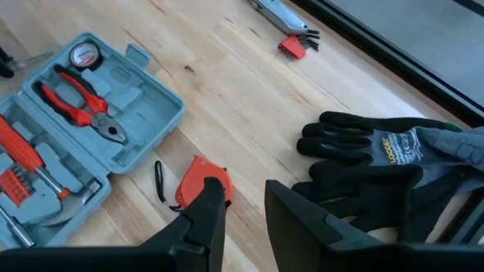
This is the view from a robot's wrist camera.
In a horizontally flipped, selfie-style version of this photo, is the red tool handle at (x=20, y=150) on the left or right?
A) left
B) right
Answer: B)
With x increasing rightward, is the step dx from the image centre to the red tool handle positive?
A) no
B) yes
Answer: A)
